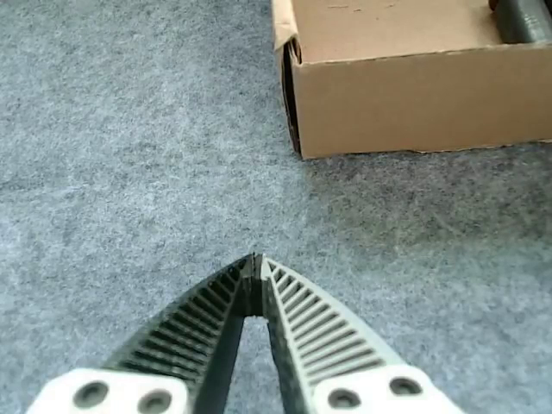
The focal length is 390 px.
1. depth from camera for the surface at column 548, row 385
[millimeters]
Roughly 121mm
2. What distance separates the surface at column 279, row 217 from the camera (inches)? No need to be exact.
Roughly 6in
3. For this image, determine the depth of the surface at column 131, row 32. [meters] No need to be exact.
Roughly 0.20m
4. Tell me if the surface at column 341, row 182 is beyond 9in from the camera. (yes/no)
No
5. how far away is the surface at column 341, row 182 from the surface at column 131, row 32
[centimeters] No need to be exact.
Roughly 13cm
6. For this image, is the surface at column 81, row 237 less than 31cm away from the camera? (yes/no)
Yes
